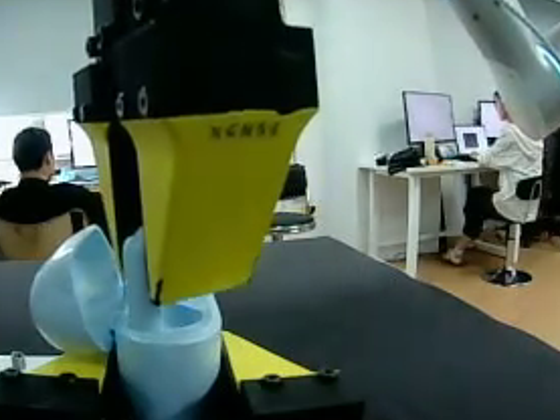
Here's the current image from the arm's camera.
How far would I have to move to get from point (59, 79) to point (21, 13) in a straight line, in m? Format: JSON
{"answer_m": 0.608}
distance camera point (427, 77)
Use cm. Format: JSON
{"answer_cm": 296.3}
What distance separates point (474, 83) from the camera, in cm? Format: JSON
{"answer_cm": 322.1}
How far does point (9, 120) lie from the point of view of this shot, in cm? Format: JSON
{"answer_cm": 242.2}
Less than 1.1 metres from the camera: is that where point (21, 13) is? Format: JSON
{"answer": false}
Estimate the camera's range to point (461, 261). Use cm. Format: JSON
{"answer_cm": 288.8}
